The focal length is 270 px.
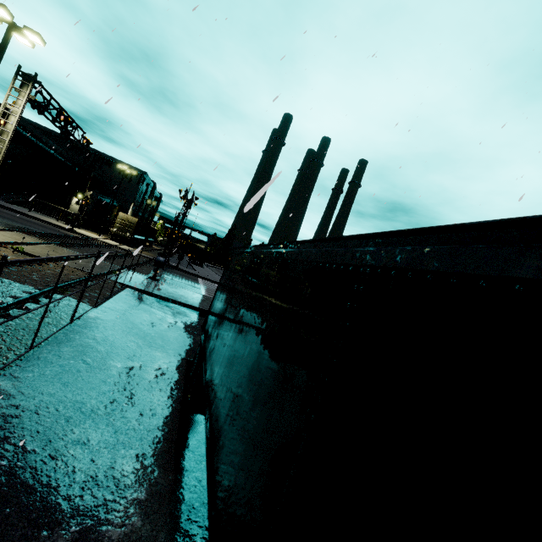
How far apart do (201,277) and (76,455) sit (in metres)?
32.3

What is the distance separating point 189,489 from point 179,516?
473 mm

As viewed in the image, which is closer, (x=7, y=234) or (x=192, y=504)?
(x=192, y=504)

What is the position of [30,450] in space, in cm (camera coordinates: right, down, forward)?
(-321, 240, 362)

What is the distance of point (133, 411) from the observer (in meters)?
5.50

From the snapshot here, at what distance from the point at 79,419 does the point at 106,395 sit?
97 cm

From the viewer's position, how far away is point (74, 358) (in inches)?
234

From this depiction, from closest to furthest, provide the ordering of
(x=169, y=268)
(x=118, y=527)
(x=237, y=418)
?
(x=237, y=418)
(x=118, y=527)
(x=169, y=268)

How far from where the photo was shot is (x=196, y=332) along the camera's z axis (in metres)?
12.4

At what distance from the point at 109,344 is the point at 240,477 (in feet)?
21.8

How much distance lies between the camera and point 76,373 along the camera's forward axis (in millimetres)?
5523

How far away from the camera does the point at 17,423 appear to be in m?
3.83

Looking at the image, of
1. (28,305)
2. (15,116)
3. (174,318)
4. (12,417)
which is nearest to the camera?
(12,417)

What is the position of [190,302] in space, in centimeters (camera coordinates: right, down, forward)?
(-477, 187, 1597)

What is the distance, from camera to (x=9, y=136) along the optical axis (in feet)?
49.0

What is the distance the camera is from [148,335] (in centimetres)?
977

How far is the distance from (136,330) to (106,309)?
4.79 ft

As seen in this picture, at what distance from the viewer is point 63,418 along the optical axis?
14.4ft

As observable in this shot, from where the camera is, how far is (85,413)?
188 inches

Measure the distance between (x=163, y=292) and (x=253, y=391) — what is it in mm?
14617

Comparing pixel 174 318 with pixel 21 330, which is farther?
pixel 174 318

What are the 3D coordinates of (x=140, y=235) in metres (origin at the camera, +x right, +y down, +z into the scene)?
(-21.70, -5.83, 44.94)

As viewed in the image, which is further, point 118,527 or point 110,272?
point 110,272
